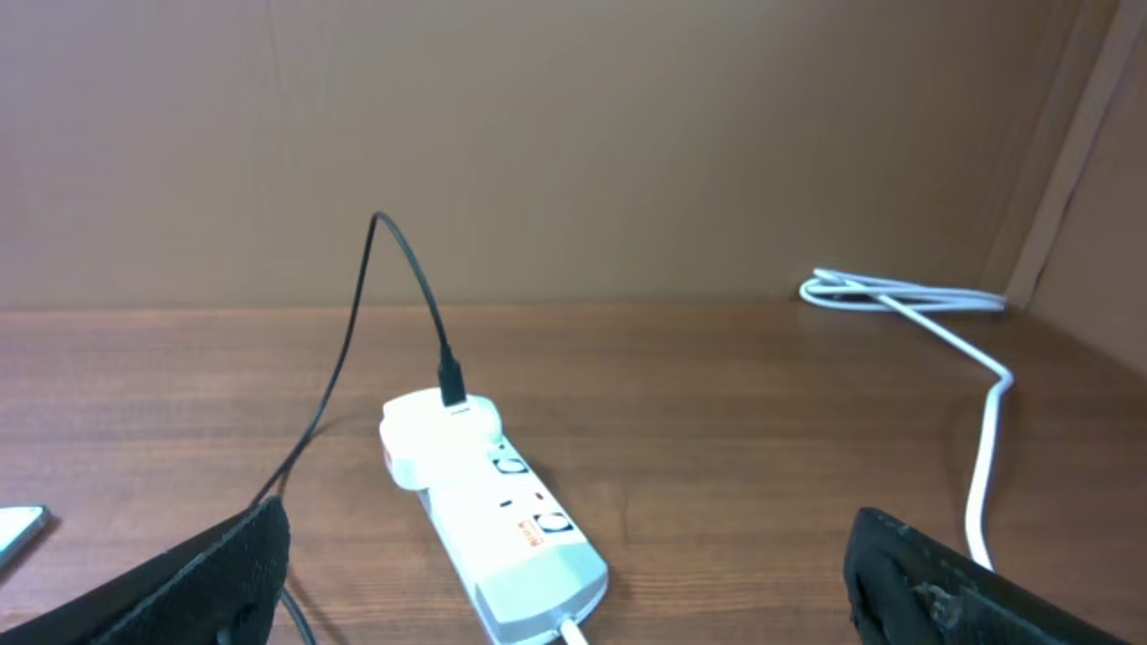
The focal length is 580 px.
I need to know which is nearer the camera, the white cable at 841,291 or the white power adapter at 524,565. Should be the white power adapter.
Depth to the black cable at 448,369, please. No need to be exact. Approximately 35 cm.
